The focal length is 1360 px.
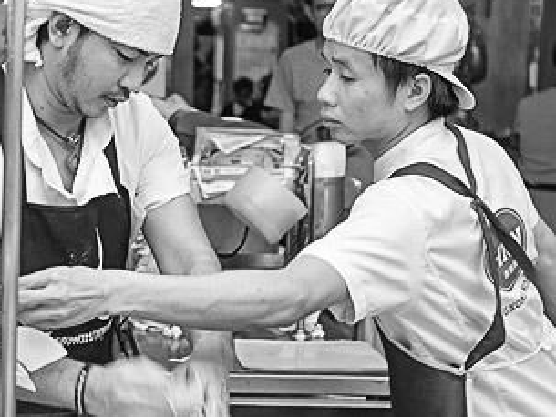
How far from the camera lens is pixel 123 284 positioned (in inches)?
77.0

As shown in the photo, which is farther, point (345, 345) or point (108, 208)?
point (345, 345)

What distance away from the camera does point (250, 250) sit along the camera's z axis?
417cm

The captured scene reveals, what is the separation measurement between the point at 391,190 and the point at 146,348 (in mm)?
1330

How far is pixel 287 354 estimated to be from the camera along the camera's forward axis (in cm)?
359

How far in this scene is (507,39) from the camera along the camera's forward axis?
8933 millimetres

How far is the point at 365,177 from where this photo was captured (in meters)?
5.74

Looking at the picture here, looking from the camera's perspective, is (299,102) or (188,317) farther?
(299,102)

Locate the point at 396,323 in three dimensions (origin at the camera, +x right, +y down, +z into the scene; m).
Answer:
(0.22, 0.21, 2.52)

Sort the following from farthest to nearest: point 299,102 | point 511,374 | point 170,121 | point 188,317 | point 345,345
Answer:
point 299,102 → point 170,121 → point 345,345 → point 511,374 → point 188,317

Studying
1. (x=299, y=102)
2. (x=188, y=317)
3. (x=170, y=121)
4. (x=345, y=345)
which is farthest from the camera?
(x=299, y=102)

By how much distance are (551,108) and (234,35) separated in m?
9.29

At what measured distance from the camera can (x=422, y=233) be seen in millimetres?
2320

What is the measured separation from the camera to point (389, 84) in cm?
257

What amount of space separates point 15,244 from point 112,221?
4.55 ft

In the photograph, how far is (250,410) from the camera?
11.1 feet

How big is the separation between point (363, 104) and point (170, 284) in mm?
689

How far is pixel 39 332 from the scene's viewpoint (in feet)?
6.72

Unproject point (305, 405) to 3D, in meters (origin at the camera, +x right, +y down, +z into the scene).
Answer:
(0.07, 0.49, 3.40)

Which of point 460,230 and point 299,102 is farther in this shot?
point 299,102

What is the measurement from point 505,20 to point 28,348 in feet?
24.0

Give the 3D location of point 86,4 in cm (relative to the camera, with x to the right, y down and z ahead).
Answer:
(-31, -33, 221)

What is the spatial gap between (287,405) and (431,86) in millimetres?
1113
